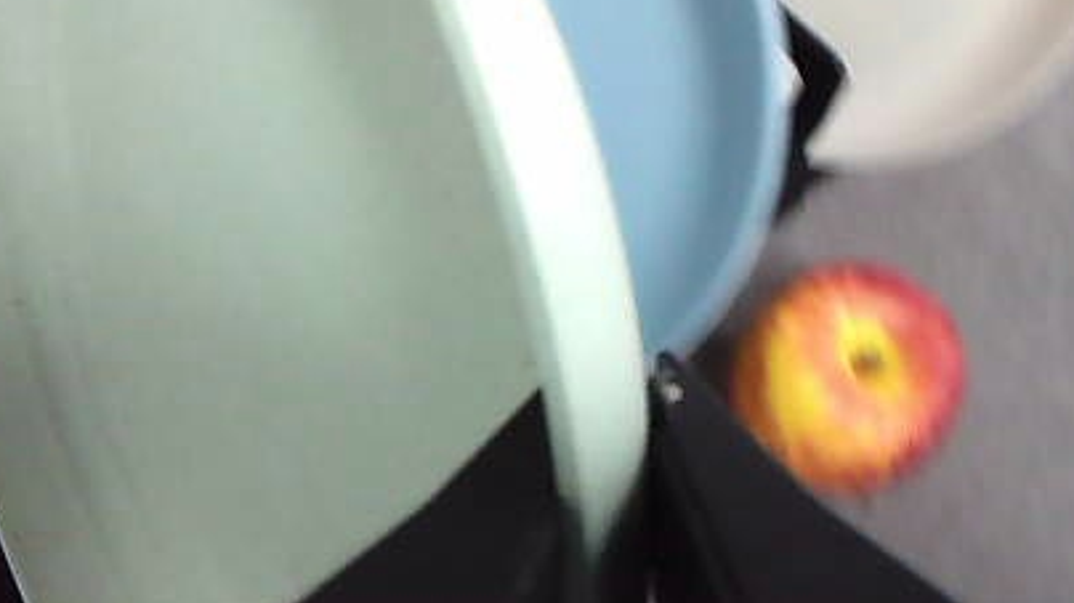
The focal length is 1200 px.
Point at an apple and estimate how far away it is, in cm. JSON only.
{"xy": [852, 367], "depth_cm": 37.2}
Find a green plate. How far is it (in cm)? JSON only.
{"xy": [261, 208], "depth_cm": 18.7}
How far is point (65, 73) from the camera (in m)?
0.216
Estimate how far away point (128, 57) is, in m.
0.203
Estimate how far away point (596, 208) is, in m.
0.103
